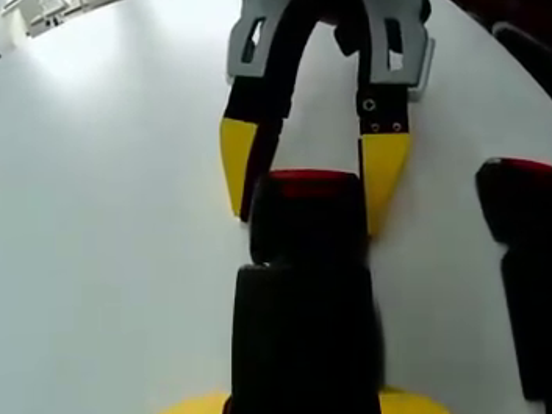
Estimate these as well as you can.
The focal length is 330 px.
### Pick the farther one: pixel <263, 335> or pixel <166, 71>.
Pixel <166, 71>.

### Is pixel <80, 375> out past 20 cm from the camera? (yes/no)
No.

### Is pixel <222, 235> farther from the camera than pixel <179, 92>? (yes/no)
No.

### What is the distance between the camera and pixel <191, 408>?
8.7 cm.

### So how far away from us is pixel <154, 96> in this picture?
26.1 cm.

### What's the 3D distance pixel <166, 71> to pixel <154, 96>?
4.2 cm.

